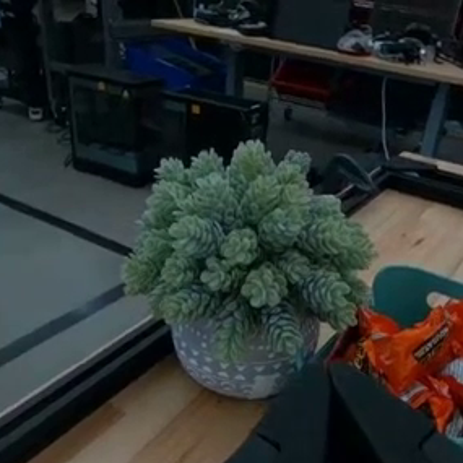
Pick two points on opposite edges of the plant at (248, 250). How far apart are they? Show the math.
Physical span ≈ 13.5 cm
Edge pixels: (143, 214), (367, 291)
Span in the image = sqrt((367 - 143)^2 + (291 - 214)^2) = 237 px
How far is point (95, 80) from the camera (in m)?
2.69
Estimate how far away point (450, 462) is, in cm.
6.5
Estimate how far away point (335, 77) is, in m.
2.83
